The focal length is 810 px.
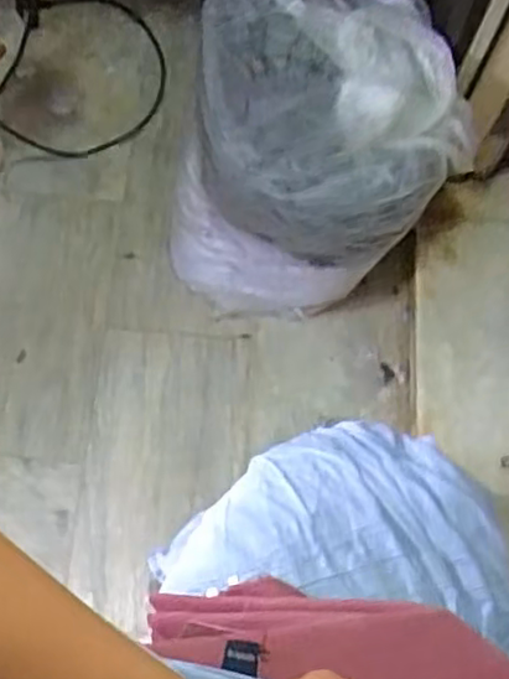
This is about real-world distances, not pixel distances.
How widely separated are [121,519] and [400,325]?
26.44 inches

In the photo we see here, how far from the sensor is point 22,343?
1.552m

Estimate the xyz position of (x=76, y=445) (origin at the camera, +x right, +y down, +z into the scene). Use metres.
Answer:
(-0.336, 0.200, 1.479)

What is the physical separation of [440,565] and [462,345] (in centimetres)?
88.9

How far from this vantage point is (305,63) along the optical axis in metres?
1.530

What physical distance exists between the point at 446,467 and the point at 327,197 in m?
0.571

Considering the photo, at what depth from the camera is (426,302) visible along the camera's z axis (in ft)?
5.612

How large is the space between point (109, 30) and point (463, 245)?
900mm

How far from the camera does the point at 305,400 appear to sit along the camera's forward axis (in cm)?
157.3

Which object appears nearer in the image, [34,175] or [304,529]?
[304,529]

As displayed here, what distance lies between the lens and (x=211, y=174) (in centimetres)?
149.5

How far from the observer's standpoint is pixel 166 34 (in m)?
1.834

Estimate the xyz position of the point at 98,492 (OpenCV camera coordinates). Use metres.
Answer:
(-0.285, 0.280, 1.429)

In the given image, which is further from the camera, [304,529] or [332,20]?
[332,20]

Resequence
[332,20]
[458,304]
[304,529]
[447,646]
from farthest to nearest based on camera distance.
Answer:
[458,304]
[332,20]
[304,529]
[447,646]

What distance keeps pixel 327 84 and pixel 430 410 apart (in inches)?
24.25

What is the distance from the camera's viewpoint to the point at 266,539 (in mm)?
841

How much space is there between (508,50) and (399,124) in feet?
0.737

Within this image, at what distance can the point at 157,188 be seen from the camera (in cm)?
179.1

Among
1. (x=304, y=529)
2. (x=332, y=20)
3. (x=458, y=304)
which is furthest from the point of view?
(x=458, y=304)

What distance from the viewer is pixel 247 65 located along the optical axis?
1.430 m

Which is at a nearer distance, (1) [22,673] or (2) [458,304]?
(1) [22,673]

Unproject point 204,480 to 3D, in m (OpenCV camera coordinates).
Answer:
(-0.093, 0.262, 1.473)
